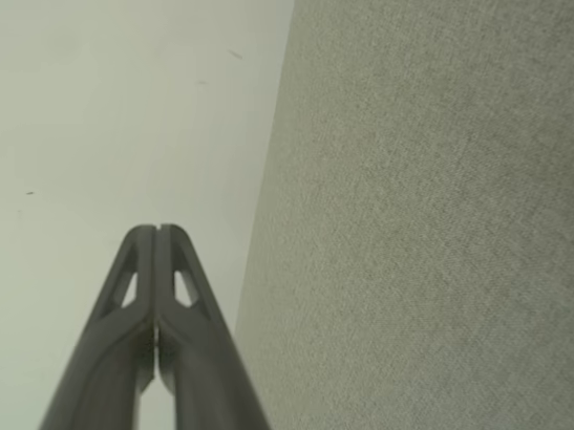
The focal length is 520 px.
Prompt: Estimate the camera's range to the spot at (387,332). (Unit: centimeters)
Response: The spot at (387,332) sits about 25.1 cm away.

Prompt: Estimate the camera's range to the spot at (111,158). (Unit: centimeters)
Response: The spot at (111,158) sits about 53.9 cm away.

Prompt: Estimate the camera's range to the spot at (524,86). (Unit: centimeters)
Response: The spot at (524,86) sits about 17.3 cm away.

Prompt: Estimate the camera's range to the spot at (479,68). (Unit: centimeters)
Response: The spot at (479,68) sits about 18.9 cm away.

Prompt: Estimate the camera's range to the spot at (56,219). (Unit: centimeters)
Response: The spot at (56,219) sits about 55.7 cm away.

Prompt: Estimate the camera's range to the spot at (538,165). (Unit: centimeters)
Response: The spot at (538,165) sits about 17.0 cm away.

